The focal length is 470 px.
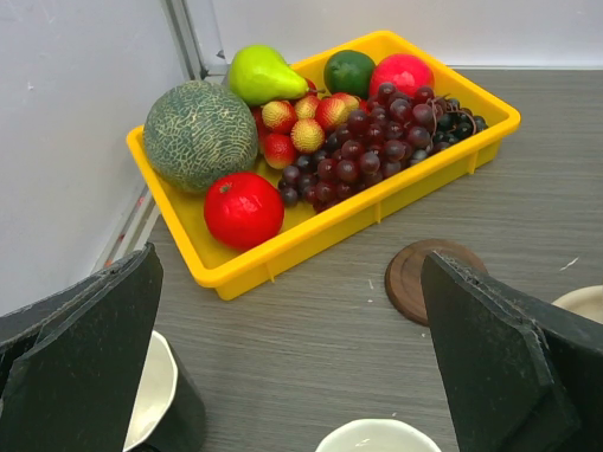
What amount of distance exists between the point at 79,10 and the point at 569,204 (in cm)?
55.0

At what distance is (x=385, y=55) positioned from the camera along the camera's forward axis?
0.613m

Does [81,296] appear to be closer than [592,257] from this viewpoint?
Yes

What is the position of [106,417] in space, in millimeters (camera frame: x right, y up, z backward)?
(-45, -44, -108)

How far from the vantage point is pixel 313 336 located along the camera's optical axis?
1.349ft

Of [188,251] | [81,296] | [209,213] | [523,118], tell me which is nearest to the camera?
[81,296]

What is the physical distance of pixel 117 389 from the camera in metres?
0.115

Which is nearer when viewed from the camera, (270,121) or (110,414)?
(110,414)

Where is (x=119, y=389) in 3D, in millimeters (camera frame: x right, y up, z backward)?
(-45, -40, -115)

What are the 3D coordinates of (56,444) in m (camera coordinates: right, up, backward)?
(-0.045, -0.040, -0.086)

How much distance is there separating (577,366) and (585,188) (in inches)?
19.33

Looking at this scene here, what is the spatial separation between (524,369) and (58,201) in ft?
1.594

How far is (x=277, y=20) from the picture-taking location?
67.1 cm

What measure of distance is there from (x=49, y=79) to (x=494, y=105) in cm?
45.6

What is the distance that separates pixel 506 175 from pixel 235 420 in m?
0.372

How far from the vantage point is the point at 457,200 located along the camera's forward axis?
1.610ft

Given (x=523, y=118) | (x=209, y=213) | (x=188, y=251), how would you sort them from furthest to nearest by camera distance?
1. (x=523, y=118)
2. (x=209, y=213)
3. (x=188, y=251)

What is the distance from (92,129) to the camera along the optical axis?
20.43 inches

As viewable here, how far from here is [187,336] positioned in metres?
0.425

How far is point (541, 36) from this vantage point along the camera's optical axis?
619mm

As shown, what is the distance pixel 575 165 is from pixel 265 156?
34.1 cm

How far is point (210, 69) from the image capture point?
744 mm

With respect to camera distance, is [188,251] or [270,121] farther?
[270,121]
